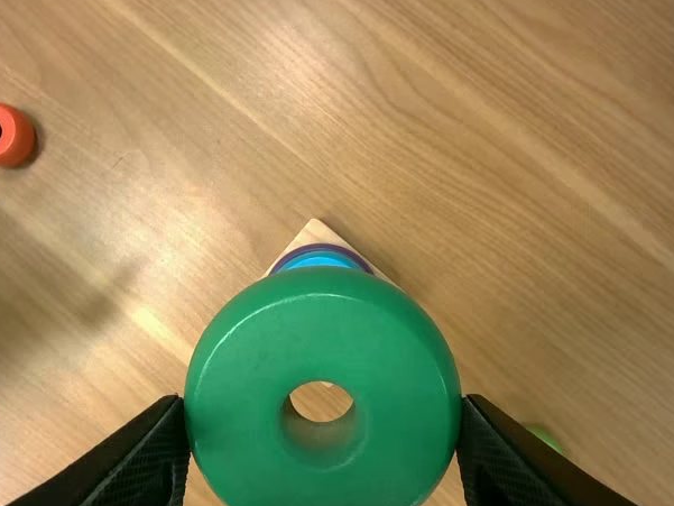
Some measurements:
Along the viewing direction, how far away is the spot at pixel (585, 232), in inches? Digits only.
12.7
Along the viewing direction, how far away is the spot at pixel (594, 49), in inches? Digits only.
12.8
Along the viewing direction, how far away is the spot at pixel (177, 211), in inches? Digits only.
12.3
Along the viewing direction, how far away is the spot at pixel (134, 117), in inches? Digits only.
12.4
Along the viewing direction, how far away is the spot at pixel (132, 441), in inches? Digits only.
2.8
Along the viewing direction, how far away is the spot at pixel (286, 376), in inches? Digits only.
3.3
